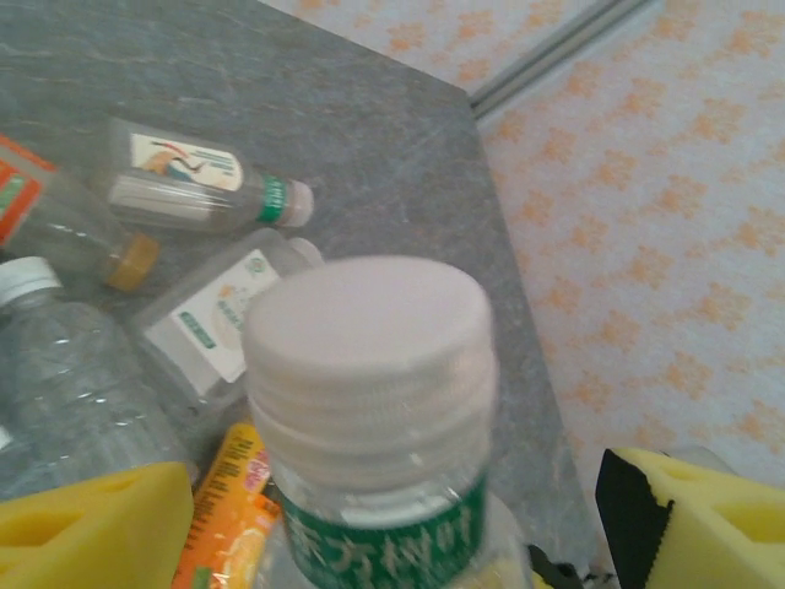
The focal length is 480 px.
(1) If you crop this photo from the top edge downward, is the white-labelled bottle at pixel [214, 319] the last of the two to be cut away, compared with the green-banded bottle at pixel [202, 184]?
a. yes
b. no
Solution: a.
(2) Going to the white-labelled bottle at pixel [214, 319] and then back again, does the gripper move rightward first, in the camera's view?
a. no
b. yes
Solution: a.
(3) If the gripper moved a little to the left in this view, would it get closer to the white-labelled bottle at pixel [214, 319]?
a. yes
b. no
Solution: a.
